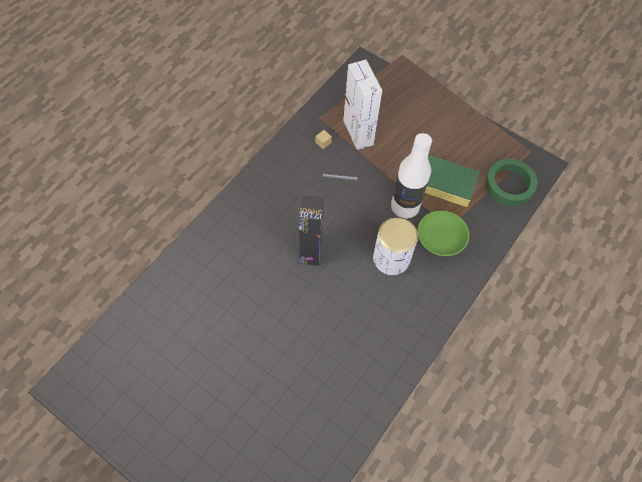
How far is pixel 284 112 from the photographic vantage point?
2223 millimetres

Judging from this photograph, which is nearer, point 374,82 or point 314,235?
point 314,235

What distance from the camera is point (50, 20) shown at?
239.5cm

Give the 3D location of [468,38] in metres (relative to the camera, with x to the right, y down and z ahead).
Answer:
(0.544, -0.744, 2.397)

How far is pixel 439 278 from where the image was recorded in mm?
1291

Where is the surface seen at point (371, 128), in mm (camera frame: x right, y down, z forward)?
(107, -238, 1370)

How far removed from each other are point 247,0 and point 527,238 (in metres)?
1.364

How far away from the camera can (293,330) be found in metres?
1.234

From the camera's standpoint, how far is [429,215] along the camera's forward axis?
4.368 feet

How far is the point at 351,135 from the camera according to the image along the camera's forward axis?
56.30 inches

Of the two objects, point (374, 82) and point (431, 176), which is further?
point (431, 176)

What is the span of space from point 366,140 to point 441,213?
0.230 meters

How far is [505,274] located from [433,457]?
58.9cm

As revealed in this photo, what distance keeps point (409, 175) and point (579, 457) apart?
3.288 feet

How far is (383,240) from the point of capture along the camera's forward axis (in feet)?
3.947

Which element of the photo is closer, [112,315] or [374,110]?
[112,315]

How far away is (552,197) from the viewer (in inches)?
82.37
